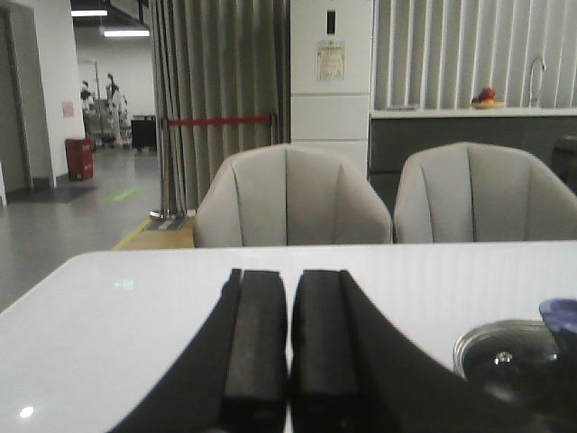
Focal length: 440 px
Prompt: how far between the point at <250, 278> and the point at <358, 344>
[mm]
Response: 35

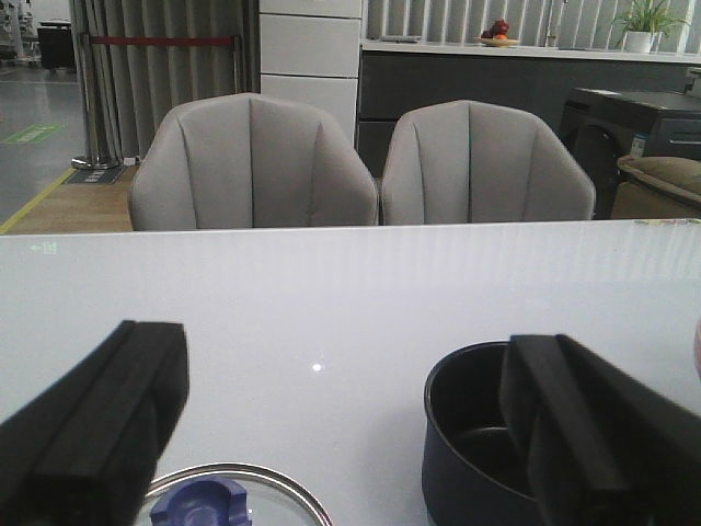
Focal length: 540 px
Prompt: how far between the point at <113, 430> and the point at <62, 436>
[mm]
Response: 6

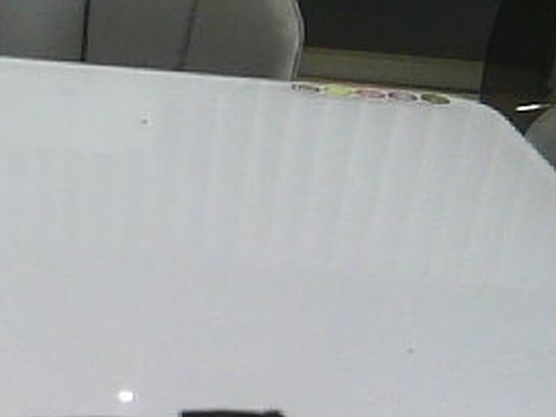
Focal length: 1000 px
Prompt: how far between the point at <450, 166> and the point at <207, 266>
[mm]
Response: 261

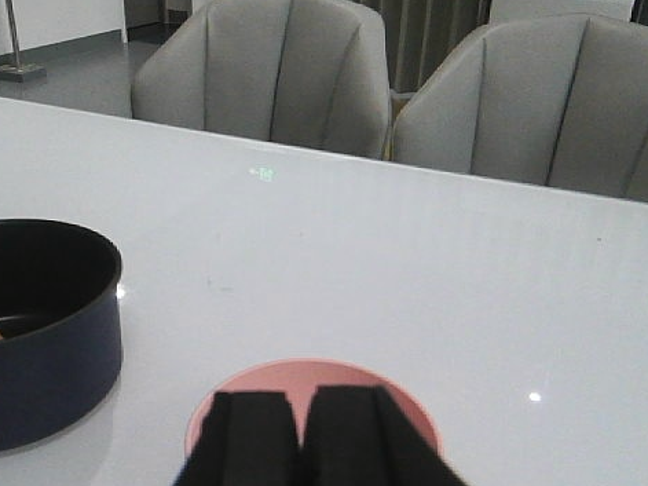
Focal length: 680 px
Prompt: how far between the point at <285, 260> and the point at <634, 92>
[mm]
Response: 681

